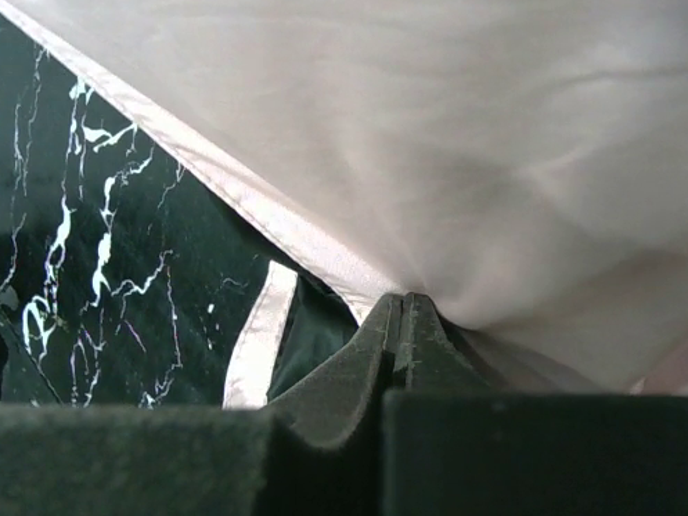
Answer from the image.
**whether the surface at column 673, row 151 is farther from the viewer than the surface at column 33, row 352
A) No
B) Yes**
A)

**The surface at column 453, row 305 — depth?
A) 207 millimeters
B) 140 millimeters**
B)

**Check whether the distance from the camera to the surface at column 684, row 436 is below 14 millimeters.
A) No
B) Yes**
A)

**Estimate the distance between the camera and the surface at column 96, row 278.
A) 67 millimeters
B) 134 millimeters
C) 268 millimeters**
C)

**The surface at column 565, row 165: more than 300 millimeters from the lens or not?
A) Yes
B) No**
B)

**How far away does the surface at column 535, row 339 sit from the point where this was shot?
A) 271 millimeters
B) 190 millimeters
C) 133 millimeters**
C)

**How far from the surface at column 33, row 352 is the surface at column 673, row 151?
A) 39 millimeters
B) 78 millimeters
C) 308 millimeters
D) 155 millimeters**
C)

